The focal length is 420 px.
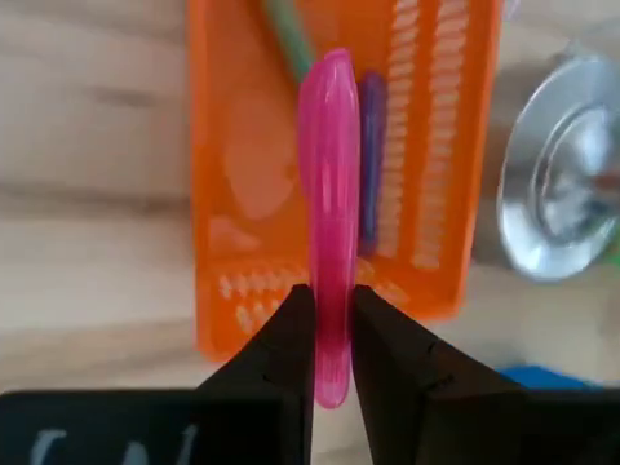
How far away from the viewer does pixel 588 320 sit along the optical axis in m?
0.340

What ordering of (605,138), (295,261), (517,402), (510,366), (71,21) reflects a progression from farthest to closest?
(510,366) > (605,138) > (295,261) > (71,21) > (517,402)

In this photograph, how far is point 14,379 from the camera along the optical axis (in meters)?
0.157

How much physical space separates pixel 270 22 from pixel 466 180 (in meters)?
0.102

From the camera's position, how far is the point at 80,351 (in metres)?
0.166

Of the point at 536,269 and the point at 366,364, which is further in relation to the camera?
the point at 536,269

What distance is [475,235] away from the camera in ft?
0.781

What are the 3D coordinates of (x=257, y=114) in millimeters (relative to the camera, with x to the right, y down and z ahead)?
(-22, -50, 177)

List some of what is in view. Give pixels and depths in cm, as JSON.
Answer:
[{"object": "purple marker", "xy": [372, 154], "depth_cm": 19.9}, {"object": "green marker", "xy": [291, 31], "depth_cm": 16.5}, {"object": "pink marker", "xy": [330, 194], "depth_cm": 9.8}]

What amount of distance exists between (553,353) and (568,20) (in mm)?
235

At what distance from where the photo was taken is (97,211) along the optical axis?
157 millimetres

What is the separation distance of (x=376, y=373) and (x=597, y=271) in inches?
12.83

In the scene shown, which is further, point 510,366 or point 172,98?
point 510,366

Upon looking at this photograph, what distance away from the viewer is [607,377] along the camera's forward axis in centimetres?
37.8

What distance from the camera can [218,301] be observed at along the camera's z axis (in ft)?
0.520

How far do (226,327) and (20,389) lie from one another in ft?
0.297

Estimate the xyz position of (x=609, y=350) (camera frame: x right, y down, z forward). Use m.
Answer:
(0.259, 0.103, 0.367)

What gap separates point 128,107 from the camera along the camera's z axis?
0.508 feet
